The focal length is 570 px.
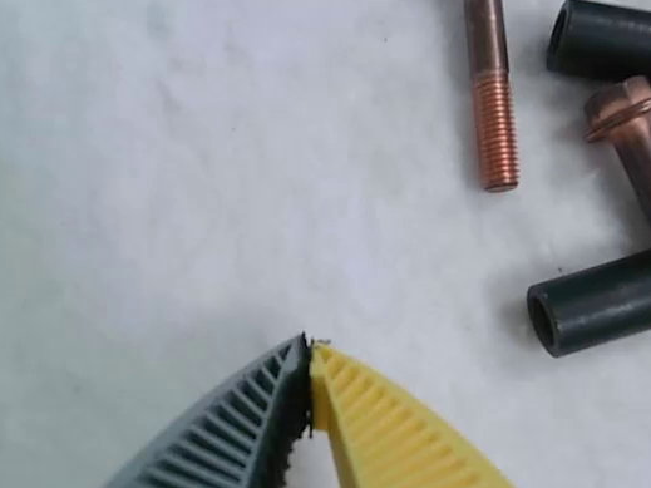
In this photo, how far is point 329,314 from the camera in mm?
144

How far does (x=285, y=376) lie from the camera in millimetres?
109

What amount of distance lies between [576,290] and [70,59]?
149 mm

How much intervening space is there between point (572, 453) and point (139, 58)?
0.154m

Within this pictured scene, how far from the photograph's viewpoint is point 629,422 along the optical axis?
0.132 m

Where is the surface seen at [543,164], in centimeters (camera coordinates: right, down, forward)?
(5.7, -2.1, 14.6)

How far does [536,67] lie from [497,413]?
0.091 meters

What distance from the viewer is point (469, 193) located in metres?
0.147

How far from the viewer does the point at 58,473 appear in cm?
14.4

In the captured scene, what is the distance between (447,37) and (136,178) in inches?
3.66

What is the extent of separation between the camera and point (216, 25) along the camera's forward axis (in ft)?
0.535

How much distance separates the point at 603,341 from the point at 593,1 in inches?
3.26

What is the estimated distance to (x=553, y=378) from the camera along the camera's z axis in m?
0.136

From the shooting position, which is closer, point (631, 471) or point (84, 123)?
point (631, 471)

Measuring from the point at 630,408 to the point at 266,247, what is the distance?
98mm

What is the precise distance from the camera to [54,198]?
15.8 centimetres

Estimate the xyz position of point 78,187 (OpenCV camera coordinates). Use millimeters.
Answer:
(-67, -15, 158)

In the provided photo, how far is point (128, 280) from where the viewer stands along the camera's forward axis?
0.151 metres

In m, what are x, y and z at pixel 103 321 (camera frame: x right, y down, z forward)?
(-0.058, 0.020, 0.150)
